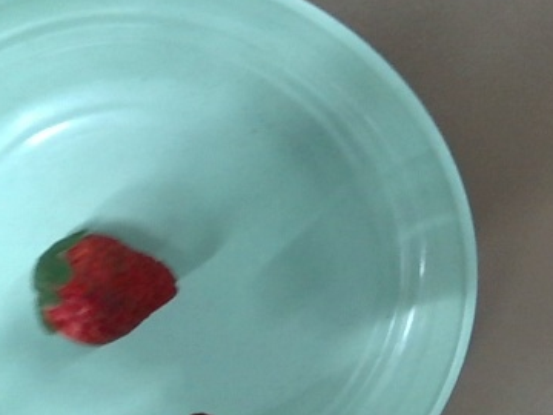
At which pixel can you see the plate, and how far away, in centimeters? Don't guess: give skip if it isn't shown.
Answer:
(383, 125), 17 cm
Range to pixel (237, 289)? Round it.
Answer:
19 cm
